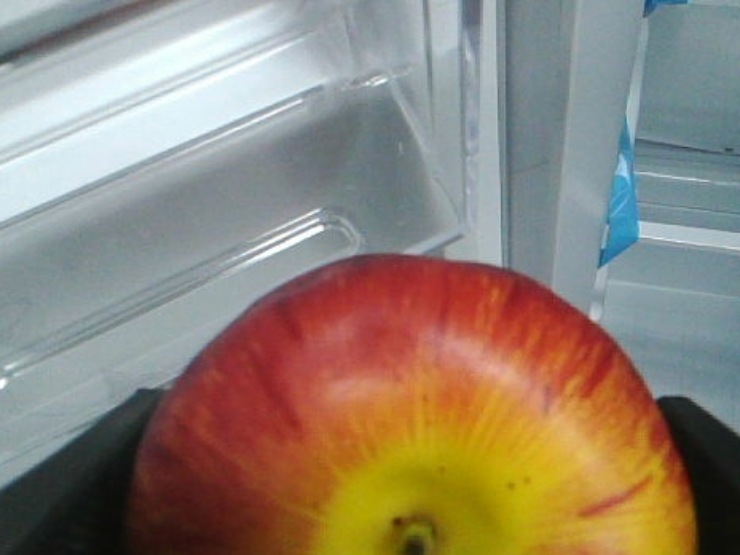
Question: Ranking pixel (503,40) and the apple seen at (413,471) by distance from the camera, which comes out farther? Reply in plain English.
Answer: That's pixel (503,40).

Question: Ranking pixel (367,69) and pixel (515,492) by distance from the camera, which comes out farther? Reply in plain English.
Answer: That's pixel (367,69).

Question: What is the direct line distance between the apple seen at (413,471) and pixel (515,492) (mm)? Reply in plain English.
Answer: ~11 mm

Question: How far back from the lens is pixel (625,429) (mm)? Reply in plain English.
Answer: Depth: 90 mm.

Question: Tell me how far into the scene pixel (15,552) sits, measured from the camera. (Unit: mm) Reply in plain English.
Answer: 76 mm or so.

